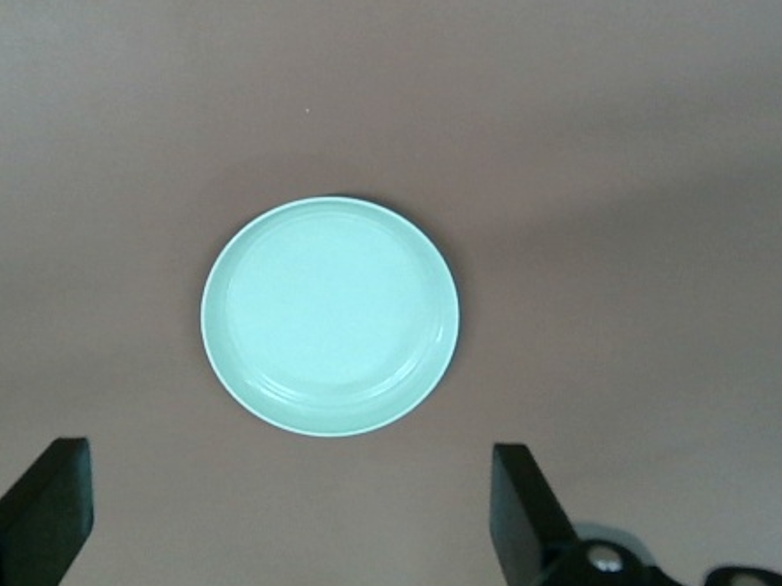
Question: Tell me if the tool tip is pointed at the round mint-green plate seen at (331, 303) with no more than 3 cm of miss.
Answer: No

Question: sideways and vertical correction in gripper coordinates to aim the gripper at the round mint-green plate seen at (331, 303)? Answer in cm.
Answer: 0.6 right and 5.8 down

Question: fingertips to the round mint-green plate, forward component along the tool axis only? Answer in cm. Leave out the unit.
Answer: 37.4

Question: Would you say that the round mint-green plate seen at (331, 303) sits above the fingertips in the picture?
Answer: Yes

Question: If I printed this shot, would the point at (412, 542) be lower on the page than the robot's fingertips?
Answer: Yes

